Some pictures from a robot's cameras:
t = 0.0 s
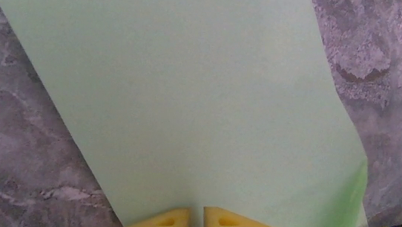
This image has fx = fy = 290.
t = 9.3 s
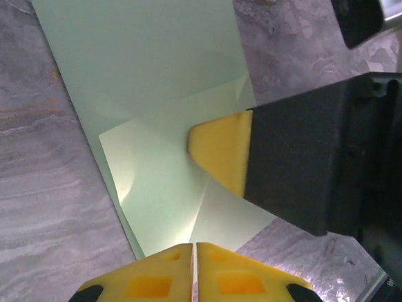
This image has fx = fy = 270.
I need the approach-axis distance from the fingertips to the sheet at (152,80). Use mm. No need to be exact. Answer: 59
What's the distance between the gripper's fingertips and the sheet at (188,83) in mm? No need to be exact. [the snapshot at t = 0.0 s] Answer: 44
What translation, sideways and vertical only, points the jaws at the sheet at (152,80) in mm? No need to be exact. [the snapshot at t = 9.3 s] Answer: 19 left; 49 up
